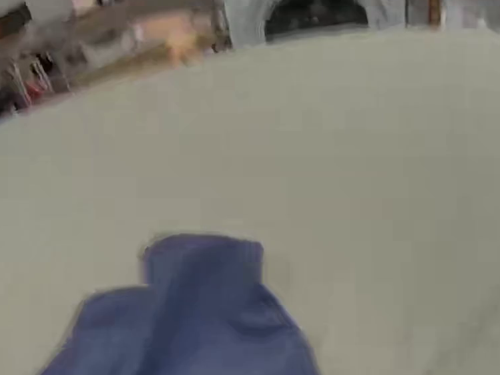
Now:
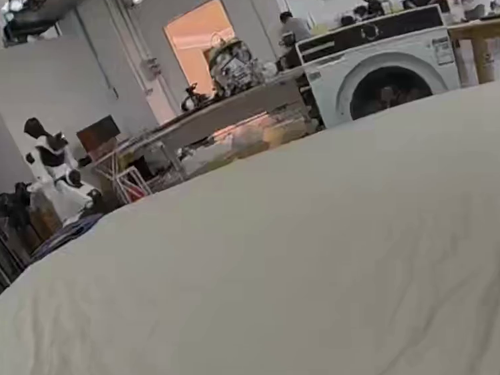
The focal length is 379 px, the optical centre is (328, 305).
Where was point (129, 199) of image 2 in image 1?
[27, 97]
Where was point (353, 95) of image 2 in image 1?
[273, 8]
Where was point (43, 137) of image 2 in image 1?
out of view
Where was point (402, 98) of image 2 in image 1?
[327, 18]
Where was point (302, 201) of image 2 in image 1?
[112, 190]
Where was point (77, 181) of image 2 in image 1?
out of view
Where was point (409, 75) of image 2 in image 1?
out of view
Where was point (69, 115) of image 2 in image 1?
out of view
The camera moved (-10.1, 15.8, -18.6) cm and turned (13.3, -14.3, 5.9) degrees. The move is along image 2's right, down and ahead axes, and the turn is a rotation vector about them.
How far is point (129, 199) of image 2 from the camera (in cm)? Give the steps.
Match in image 1: (27, 97)
Lens distortion: too large to triangulate
Depth: about 409.4 cm
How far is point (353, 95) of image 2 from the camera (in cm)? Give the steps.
Match in image 1: (273, 8)
Lens distortion: too large to triangulate
Depth: about 139.8 cm
